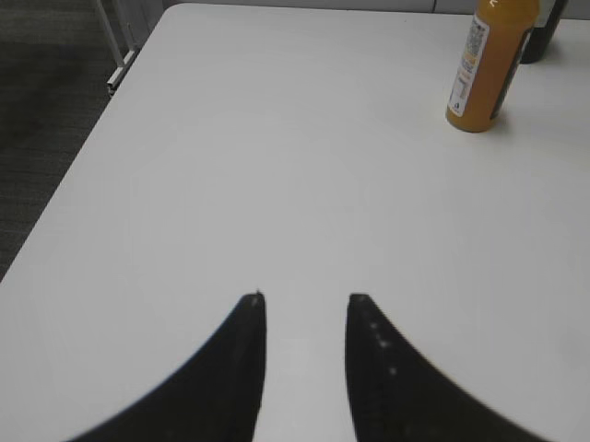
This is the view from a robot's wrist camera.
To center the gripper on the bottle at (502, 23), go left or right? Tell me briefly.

Aligning the TCP with the bottle at (502, 23) requires a shift to the right.

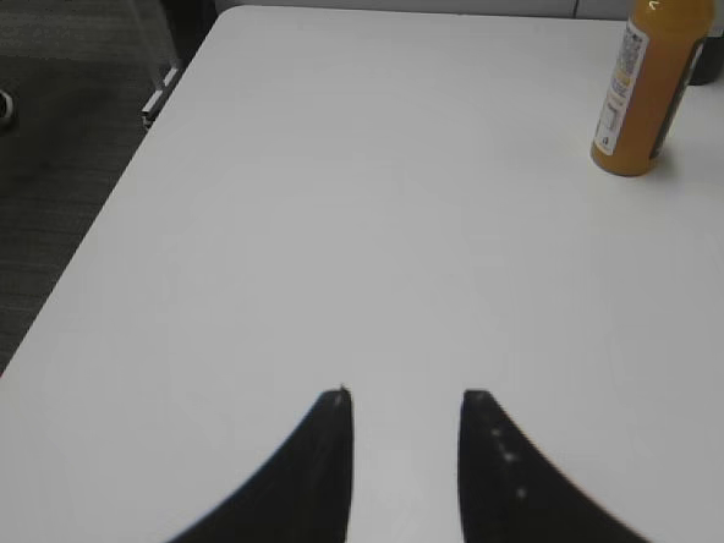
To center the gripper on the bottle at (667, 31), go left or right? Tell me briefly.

Aligning the TCP with the bottle at (667, 31) requires a shift to the right.

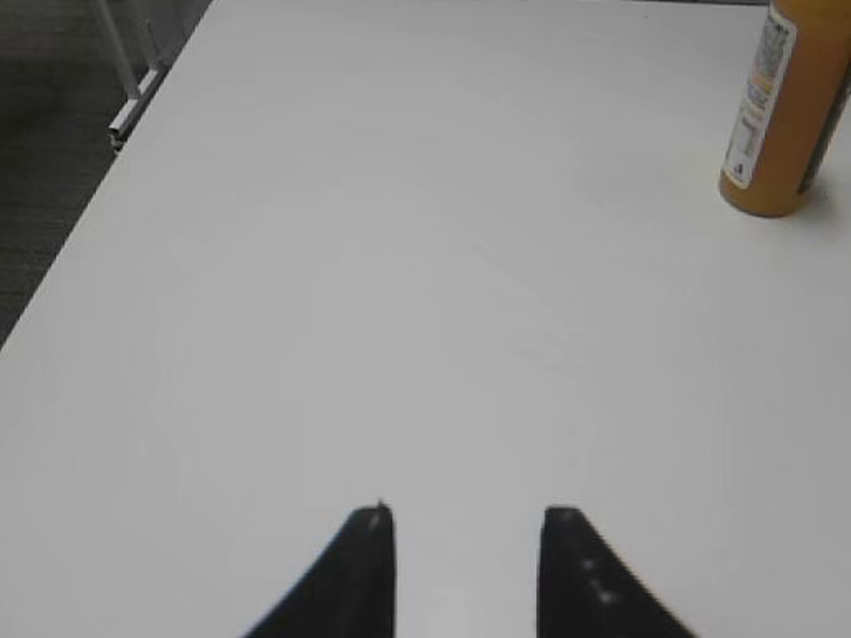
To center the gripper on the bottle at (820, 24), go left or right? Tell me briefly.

Aligning the TCP with the bottle at (820, 24) requires a shift to the right.

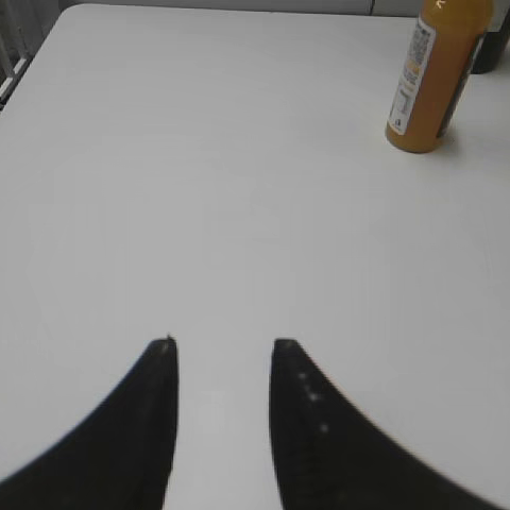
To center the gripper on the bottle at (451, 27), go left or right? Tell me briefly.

Aligning the TCP with the bottle at (451, 27) requires a shift to the right.

